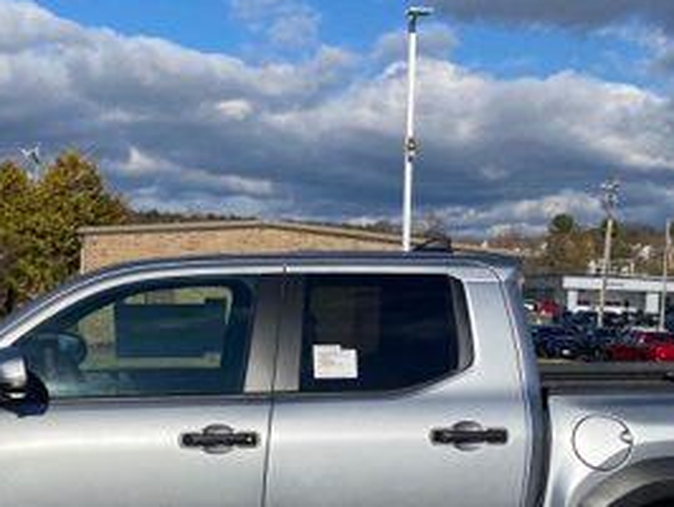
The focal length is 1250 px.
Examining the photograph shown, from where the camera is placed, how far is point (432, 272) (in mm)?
4875

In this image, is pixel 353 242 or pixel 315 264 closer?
pixel 315 264

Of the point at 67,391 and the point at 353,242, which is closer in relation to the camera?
the point at 67,391

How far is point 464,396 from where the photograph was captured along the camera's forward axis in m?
4.57

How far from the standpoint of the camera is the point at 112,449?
433cm

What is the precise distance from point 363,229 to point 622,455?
38.8m

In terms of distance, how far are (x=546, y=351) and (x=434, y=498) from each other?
137 feet

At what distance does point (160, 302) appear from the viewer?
4.75 m

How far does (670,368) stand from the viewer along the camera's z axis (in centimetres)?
594

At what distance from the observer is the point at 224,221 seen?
39038 millimetres

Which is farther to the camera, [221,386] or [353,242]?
[353,242]

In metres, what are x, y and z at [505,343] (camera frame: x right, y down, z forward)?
(0.63, 0.34, 4.70)

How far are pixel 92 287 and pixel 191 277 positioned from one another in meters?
0.38

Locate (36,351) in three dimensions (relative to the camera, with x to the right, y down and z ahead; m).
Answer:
(-1.12, 0.36, 4.59)

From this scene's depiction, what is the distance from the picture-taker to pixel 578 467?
454 centimetres

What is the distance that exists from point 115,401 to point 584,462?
1.71m

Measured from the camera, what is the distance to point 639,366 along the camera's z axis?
6.03 m

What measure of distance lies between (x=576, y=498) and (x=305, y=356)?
43.5 inches

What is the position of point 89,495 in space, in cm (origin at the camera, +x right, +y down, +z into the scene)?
(-87, 85, 431)

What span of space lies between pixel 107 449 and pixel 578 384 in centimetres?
202

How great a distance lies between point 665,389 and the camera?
502cm
